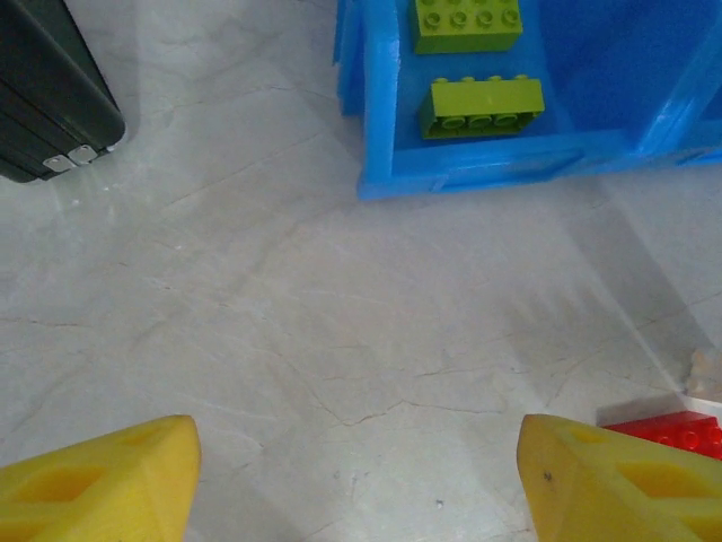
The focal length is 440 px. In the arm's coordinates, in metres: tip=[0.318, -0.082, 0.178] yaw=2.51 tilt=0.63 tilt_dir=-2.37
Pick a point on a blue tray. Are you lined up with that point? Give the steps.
Blue tray: at (389, 134)
Going straight down, the gripper lands at: (320, 382)
Offset right in the image ≈ 0.025 m
Offset up in the image ≈ 0.109 m
Image right, in the arm's axes = (cos(yaw), sin(yaw)) = (cos(2.51), sin(2.51)) = (-0.807, 0.590)
Image up, in the arm's axes = (-sin(yaw), cos(yaw)) = (-0.590, -0.807)
Move = offset right × image right + offset up × image up = 0.025 × (-0.807, 0.590) + 0.109 × (-0.590, -0.807) = (-0.084, -0.073) m
New position = tip + move = (0.318, -0.082) + (-0.084, -0.073) = (0.234, -0.155) m
Length of the move = √((-0.084)² + (-0.073)²) = 0.111 m
Lined up (within 0.02 m)? 0.111 ≥ 0.02, so no
